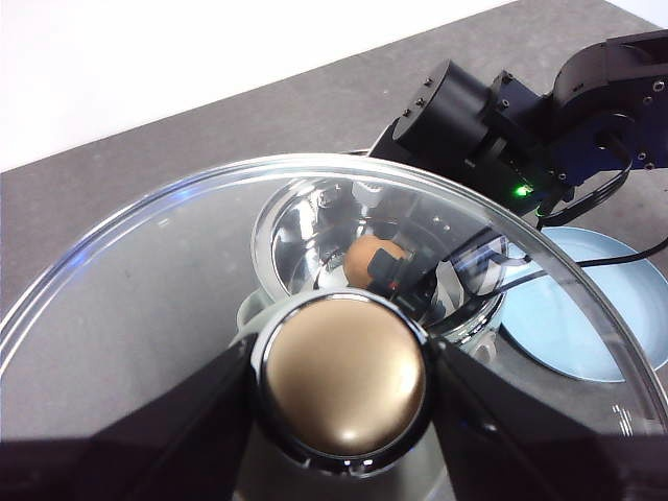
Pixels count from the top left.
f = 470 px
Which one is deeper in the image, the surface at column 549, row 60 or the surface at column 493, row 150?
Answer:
That would be the surface at column 549, row 60.
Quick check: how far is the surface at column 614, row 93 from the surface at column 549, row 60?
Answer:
~72.4 centimetres
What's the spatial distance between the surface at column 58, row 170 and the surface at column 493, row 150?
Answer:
Around 69.2 centimetres, point to point.
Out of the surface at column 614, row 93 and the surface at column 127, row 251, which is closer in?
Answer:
The surface at column 127, row 251 is closer.
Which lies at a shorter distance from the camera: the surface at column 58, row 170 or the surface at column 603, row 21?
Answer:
It looks like the surface at column 58, row 170 is nearer.
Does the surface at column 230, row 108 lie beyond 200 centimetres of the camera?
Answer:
Nope
